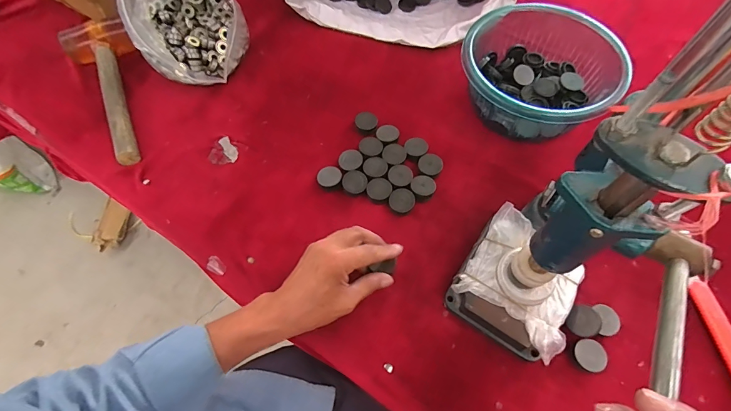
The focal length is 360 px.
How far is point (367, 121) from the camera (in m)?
0.514
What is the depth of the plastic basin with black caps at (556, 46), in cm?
52.1
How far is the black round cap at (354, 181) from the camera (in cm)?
48.1
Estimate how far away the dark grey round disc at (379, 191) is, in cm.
47.7
